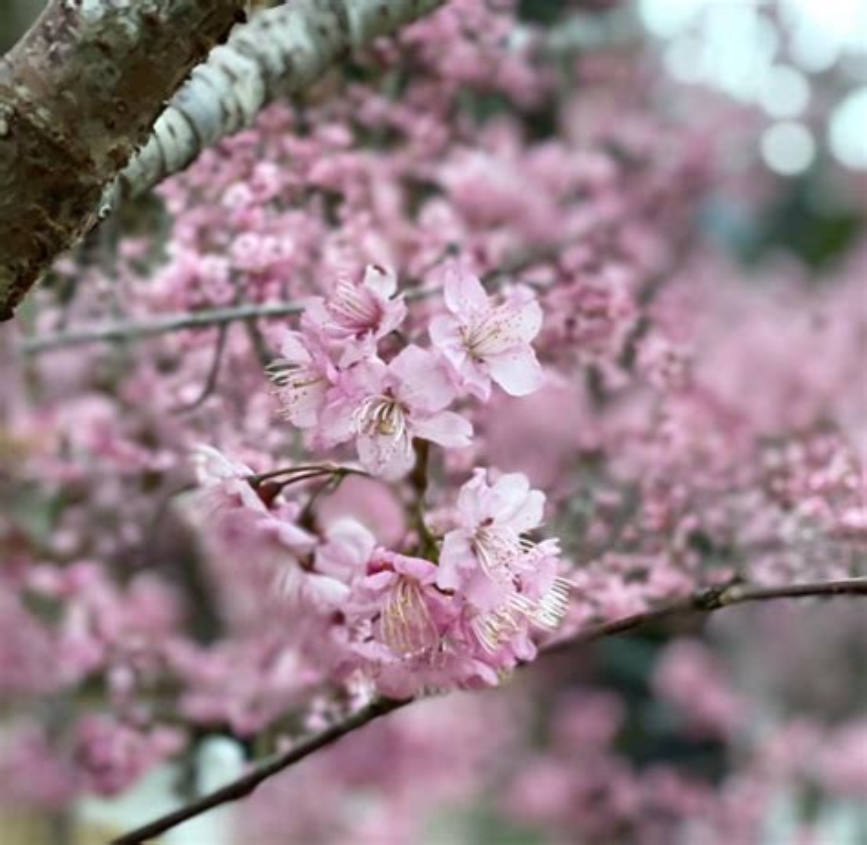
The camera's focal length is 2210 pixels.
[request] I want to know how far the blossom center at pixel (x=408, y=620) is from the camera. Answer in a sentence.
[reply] The depth is 50.5cm.
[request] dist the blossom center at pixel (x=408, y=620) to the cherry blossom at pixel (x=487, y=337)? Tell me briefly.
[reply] Roughly 6.7cm in a straight line.
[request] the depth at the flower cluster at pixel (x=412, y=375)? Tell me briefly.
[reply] Somewhere near 49.3cm.
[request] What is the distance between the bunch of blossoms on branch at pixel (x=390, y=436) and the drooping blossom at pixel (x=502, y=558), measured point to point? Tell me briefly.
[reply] Approximately 3.7cm.
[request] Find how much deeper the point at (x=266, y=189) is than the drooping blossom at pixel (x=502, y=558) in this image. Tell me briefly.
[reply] 21.4cm.
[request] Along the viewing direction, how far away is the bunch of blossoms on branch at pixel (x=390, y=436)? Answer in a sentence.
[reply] The depth is 49.4cm.
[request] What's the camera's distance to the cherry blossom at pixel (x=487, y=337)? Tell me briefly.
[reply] Approximately 50.1cm.
